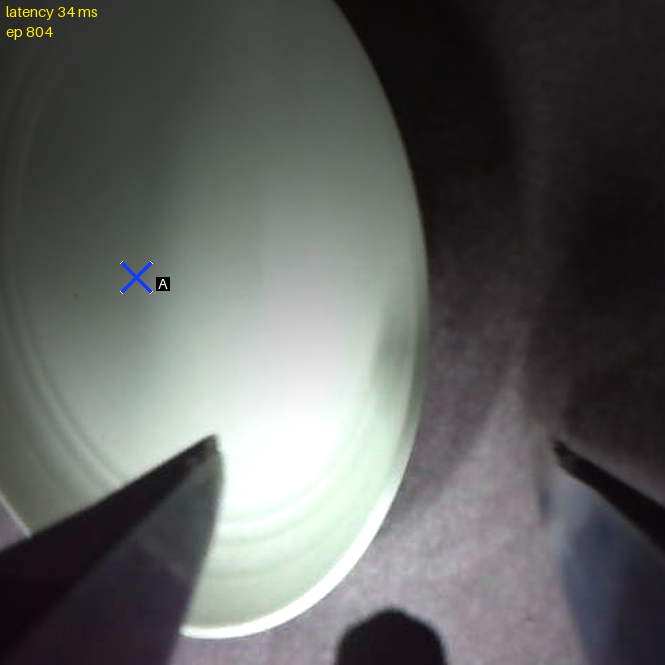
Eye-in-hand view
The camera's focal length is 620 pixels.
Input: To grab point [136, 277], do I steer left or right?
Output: Left
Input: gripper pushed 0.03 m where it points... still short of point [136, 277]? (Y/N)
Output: Y
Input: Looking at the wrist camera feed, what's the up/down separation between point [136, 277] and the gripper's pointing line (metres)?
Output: 0.017 m up
